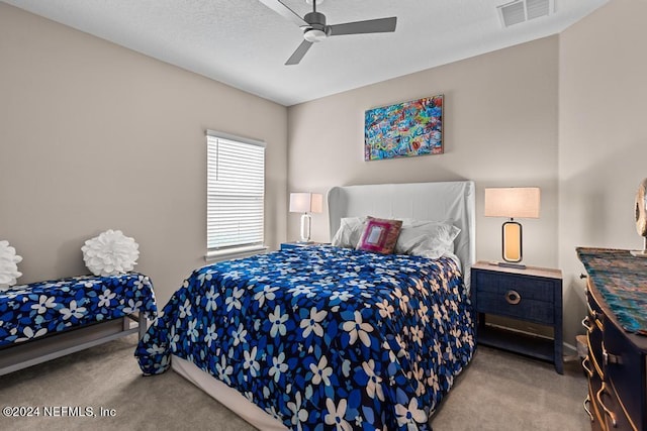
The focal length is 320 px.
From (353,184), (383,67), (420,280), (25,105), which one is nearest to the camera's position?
(420,280)

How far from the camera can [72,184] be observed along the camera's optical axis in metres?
2.71

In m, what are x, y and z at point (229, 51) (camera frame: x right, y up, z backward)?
(-0.91, 1.60, -3.10)

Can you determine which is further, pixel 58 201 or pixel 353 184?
pixel 353 184

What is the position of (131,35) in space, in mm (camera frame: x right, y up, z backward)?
(-1692, 1589, -2807)

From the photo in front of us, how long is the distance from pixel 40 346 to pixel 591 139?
179 inches

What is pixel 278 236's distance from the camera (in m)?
4.66

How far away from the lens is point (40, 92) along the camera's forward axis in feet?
8.34

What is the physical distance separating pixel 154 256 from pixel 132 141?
1163mm

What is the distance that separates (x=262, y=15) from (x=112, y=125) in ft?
5.60

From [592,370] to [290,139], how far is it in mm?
4156

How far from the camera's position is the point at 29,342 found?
2461mm

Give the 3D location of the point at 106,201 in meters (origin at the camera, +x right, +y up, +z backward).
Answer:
(-1.99, 0.13, -2.92)

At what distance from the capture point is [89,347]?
8.20 feet

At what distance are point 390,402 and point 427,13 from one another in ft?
8.73

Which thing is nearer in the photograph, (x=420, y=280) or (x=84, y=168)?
(x=420, y=280)

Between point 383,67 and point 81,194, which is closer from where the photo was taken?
point 81,194

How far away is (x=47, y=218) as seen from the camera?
2576 mm

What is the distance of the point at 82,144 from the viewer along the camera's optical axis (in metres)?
2.76

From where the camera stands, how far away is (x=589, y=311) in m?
1.50

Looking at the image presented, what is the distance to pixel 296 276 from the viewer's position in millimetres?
2014

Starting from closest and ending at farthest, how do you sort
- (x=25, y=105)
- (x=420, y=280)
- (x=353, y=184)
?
(x=420, y=280), (x=25, y=105), (x=353, y=184)

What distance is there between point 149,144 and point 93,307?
1633 millimetres
